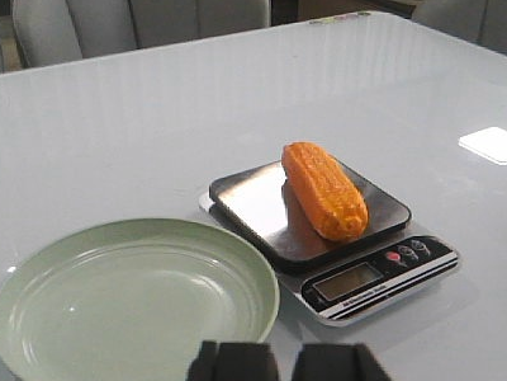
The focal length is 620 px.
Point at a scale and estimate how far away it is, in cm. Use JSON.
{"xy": [345, 281], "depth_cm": 47.3}
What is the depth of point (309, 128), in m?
0.74
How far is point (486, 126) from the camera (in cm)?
77.0
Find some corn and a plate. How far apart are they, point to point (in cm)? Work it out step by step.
Corn: pixel (333, 206), depth ≈ 47.0 cm
Plate: pixel (103, 319), depth ≈ 45.0 cm
Gap in the image plane ≈ 18.8 cm
Depth gap = 47.0 - 45.0 = 2.0 cm
Distance = √(gap in the image plane² + depth gap²) = √(18.8² + 2.0²) = 18.9 cm
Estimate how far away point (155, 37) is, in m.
1.23
